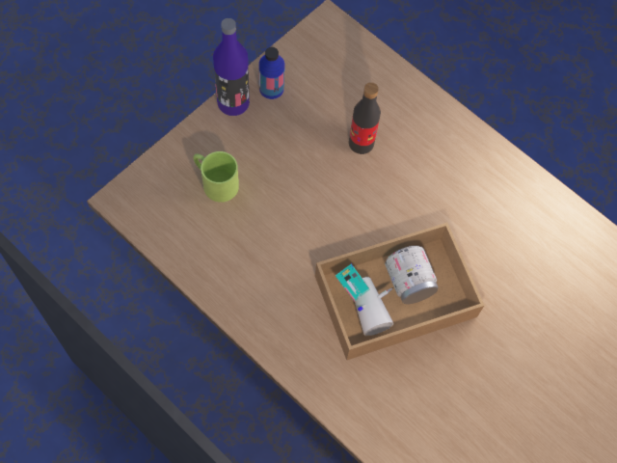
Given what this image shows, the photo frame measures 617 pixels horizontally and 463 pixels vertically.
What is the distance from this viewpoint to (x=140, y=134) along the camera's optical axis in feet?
9.949

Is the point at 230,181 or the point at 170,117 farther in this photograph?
the point at 170,117

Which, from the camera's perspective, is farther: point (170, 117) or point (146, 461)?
point (170, 117)

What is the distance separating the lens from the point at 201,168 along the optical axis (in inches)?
83.27

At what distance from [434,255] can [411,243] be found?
0.064 m

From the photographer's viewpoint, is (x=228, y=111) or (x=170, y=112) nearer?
(x=228, y=111)

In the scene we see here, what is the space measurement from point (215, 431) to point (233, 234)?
802 mm

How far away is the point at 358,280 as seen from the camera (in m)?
1.950

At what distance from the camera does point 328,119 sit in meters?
2.212

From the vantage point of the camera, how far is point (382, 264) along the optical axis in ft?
6.765

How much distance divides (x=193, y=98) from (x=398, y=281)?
136.6 centimetres

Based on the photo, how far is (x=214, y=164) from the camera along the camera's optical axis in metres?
2.104

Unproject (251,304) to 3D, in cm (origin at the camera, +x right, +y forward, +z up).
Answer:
(-12.3, 201.6, -15.6)

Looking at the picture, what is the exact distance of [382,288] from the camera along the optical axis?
80.26 inches

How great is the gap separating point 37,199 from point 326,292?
1318 mm

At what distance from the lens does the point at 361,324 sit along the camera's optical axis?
200.3cm

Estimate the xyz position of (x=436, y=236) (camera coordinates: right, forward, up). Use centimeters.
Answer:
(28.1, 207.0, -1.2)

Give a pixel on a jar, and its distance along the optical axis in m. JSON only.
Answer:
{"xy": [412, 274], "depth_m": 1.961}
